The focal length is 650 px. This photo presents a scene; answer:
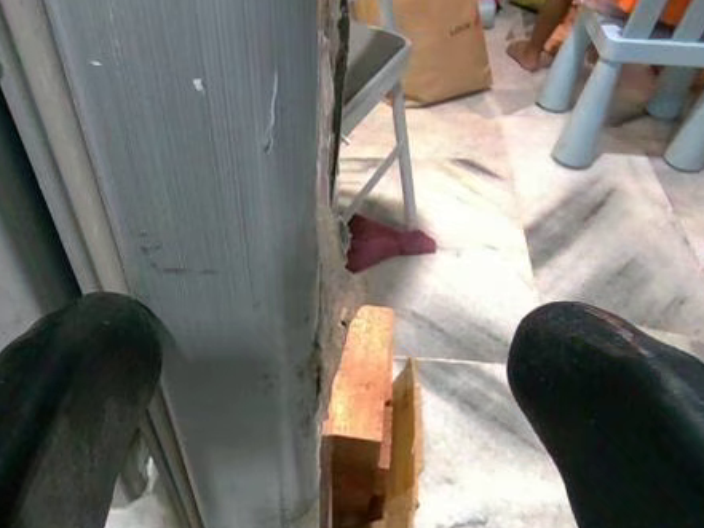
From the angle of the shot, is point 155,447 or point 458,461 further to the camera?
point 458,461

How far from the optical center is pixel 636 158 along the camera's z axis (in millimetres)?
1252

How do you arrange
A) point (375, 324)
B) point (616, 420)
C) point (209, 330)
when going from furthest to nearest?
point (375, 324) > point (209, 330) > point (616, 420)

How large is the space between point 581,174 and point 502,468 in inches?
22.98

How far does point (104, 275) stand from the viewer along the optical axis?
0.100 meters

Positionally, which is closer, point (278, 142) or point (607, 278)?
point (278, 142)

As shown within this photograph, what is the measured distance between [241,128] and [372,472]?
71.9 centimetres

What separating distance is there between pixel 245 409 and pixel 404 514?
27.68 inches

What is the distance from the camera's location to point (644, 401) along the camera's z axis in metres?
0.074

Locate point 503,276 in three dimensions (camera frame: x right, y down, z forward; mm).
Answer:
(235, 21, 1043)

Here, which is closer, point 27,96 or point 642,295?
point 27,96

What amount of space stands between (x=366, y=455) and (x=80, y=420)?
0.690 meters

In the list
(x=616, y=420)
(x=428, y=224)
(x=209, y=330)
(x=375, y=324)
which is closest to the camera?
(x=616, y=420)

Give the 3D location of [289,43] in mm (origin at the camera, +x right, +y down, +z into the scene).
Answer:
(-8, -27, 82)

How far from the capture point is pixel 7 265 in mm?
94

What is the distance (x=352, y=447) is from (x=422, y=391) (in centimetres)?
23.1

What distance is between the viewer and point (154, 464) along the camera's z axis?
0.148 meters

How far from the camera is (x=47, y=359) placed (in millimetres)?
72

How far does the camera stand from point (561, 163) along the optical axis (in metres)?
1.224

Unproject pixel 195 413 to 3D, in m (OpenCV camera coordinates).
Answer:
(-0.032, 0.030, 0.129)

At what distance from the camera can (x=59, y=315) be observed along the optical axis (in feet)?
0.262

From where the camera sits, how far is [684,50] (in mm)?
1110

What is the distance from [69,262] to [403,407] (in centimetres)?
81.5
